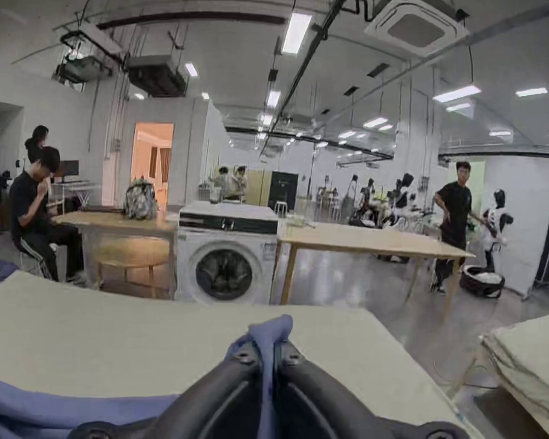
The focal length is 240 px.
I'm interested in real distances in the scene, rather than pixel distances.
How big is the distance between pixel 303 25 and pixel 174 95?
4.12 metres

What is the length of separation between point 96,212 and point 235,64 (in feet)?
25.86

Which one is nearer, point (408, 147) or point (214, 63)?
point (408, 147)

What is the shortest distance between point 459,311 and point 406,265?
1666 millimetres

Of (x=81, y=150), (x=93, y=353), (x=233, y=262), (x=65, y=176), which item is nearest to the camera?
(x=93, y=353)

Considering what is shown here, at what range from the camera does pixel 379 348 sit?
2.306 feet

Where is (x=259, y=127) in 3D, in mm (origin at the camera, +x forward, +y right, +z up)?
(8403, -532, 3362)

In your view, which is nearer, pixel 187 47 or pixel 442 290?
pixel 442 290

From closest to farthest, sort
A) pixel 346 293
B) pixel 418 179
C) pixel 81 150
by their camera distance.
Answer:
1. pixel 346 293
2. pixel 81 150
3. pixel 418 179

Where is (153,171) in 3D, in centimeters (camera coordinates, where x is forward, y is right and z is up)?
(614.8, -334.8, 137.8)

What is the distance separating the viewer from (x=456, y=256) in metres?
1.62

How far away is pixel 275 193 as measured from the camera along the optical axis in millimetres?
8165

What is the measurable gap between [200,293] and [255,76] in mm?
8614

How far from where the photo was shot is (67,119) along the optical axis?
3.98m

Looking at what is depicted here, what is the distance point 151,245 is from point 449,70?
792.5 cm

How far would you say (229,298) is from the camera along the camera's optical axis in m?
1.45

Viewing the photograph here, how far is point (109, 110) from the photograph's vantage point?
4690mm

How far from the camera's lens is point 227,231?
1361 mm

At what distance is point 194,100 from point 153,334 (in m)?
6.39

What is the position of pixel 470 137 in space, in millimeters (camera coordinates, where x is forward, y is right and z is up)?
(5868, 6266, 2764)

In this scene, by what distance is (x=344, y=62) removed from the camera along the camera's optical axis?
6.51 m

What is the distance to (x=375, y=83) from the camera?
7.46 m

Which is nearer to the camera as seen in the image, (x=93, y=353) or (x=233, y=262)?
(x=93, y=353)
